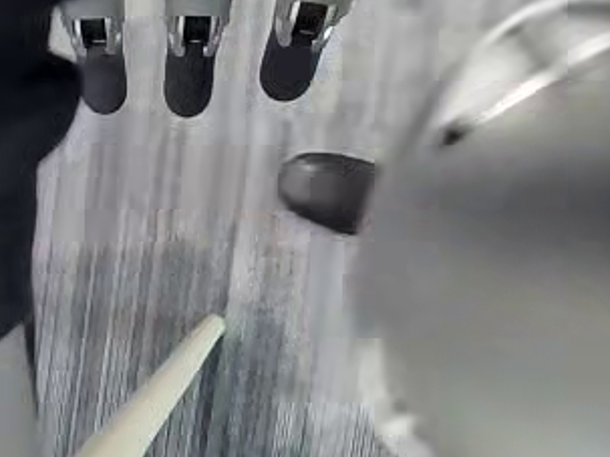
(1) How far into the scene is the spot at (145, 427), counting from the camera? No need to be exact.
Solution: Estimated at 0.37 m.
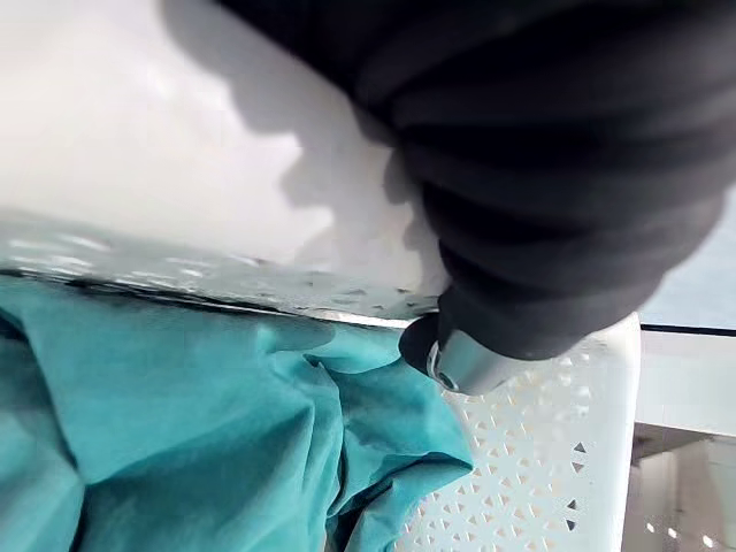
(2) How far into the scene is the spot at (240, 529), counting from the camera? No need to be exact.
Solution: Estimated at 0.10 m.
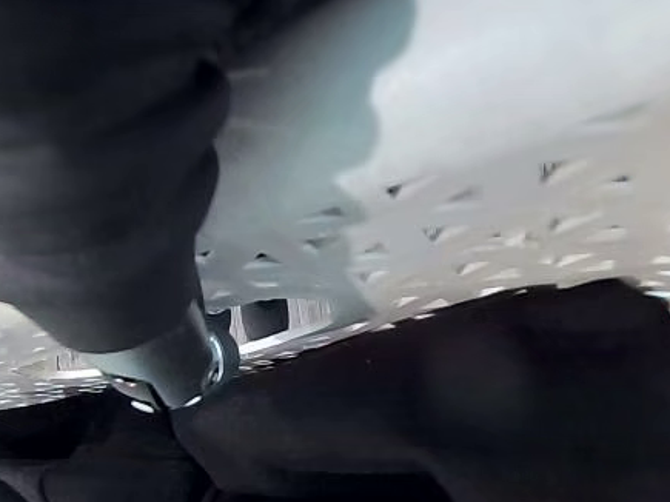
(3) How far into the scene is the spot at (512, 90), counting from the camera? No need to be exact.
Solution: Estimated at 0.06 m.
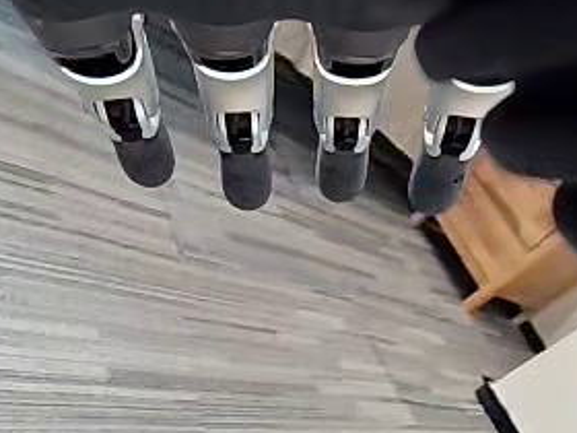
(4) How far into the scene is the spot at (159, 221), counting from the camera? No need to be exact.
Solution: Estimated at 1.05 m.
